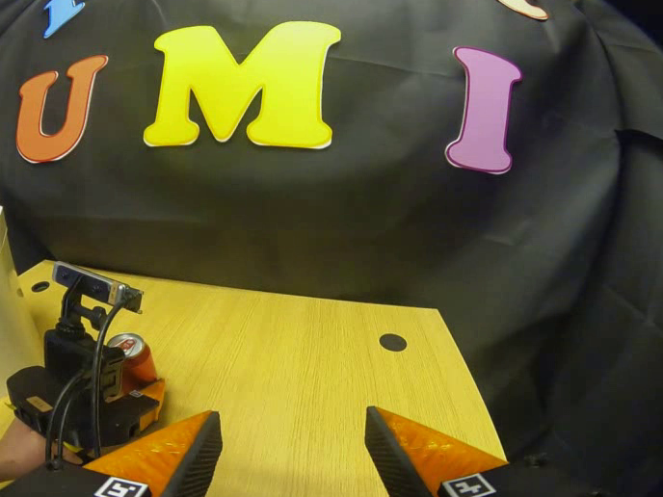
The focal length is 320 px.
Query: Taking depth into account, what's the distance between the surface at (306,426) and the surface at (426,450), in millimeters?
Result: 331 millimeters or so.
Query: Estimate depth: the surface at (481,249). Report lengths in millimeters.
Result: It's roughly 614 millimeters from the lens.
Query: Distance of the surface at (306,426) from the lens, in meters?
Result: 0.357 meters, roughly.
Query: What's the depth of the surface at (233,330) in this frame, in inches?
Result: About 21.2 inches from the camera.
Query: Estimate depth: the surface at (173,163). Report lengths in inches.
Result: That's 20.0 inches.
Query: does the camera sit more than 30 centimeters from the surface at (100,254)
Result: yes
